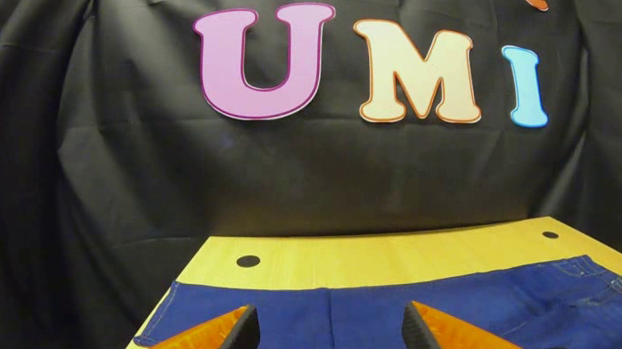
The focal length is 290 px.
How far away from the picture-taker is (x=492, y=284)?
425 mm

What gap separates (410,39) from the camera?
0.604 meters

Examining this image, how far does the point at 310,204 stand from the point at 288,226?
0.087 meters

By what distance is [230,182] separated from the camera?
0.659 m

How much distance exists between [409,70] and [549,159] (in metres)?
0.567

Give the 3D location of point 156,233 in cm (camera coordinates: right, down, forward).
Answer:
(-43.8, 18.1, 70.2)

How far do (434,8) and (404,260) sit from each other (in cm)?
74.9

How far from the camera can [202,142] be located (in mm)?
632

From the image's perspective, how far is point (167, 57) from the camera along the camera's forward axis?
588 mm

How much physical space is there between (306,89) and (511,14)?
741 millimetres

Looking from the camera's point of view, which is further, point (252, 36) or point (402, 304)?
point (252, 36)

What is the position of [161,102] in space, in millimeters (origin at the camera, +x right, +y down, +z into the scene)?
(-365, -202, 609)

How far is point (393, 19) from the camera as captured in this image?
590mm

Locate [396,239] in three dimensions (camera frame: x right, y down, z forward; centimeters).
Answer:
(22.1, 18.8, 69.2)

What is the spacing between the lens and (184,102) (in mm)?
611

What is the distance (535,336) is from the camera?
25.7 centimetres

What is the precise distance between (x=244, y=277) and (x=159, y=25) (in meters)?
0.722

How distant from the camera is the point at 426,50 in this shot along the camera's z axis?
1.998ft

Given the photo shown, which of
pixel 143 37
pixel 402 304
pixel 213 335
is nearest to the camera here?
pixel 213 335

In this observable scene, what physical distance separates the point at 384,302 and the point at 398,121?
1.474 feet

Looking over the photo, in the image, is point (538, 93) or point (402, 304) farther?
point (538, 93)

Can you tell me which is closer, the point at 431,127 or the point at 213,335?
the point at 213,335

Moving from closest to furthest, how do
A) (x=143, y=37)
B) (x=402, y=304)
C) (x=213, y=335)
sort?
(x=213, y=335) → (x=402, y=304) → (x=143, y=37)
